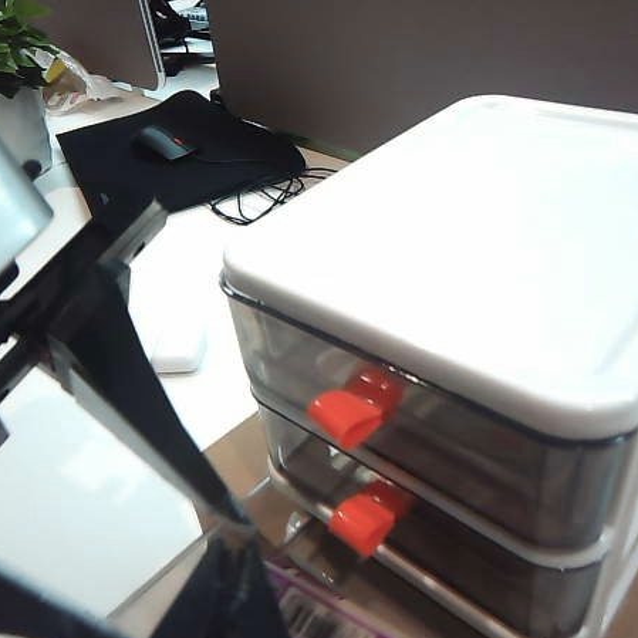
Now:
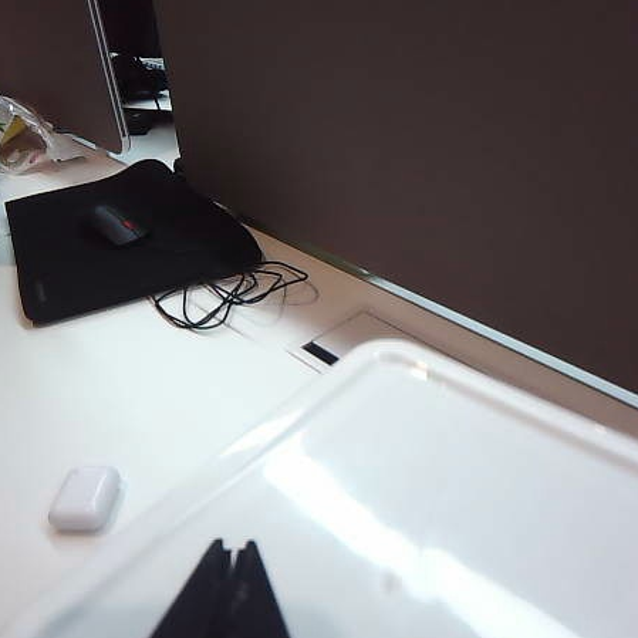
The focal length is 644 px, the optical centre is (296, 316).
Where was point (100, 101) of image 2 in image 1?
[136, 40]
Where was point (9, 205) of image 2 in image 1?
[60, 137]
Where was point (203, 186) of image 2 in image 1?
[243, 109]
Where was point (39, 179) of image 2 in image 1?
[81, 117]
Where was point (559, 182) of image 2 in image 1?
[597, 44]
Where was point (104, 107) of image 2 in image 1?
[140, 46]
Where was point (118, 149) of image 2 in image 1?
[154, 86]
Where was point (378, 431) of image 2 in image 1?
[489, 140]
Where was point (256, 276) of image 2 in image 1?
[303, 180]
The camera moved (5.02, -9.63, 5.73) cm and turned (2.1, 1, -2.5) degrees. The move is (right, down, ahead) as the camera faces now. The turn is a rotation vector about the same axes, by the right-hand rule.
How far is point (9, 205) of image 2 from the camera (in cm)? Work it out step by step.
In image 1: (60, 137)
Lens distortion: small
Corrected for the turn = (60, 137) rotated by (-2.1, -1, 2.5) degrees = (57, 151)
Parallax in y = 151 - 205 = -54 px
Pixels from centre = 151 - 316 = -165 px
Depth = (focal length * move down - pixels from centre * move ahead) / parallax = (644 * (-9.63) - (-165) * 5.73) / (-54) = (-6201.72 - (-945.45)) / (-54) = -5256.27 / (-54) = 97.3 cm
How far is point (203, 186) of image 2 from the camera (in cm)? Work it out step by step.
In image 1: (243, 109)
Lens distortion: small
Corrected for the turn = (243, 109) rotated by (-2.1, -1, 2.5) degrees = (241, 132)
Parallax in y = 132 - 186 = -54 px
Pixels from centre = 132 - 316 = -184 px
Depth = (focal length * move down - pixels from centre * move ahead) / parallax = (644 * (-9.63) - (-184) * 5.73) / (-54) = (-6201.72 - (-1054.32)) / (-54) = -5147.4 / (-54) = 95.3 cm
